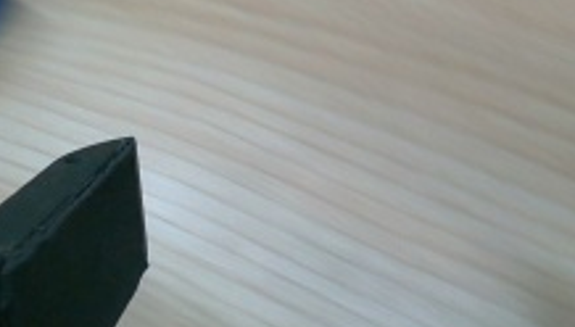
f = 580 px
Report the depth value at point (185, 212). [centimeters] 13.7 centimeters
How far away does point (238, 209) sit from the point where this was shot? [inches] 5.3 inches
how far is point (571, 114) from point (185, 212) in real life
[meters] 0.097 meters
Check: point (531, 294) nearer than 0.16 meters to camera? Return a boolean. true
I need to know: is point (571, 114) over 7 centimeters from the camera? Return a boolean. true
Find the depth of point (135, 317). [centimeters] 12.7 centimeters
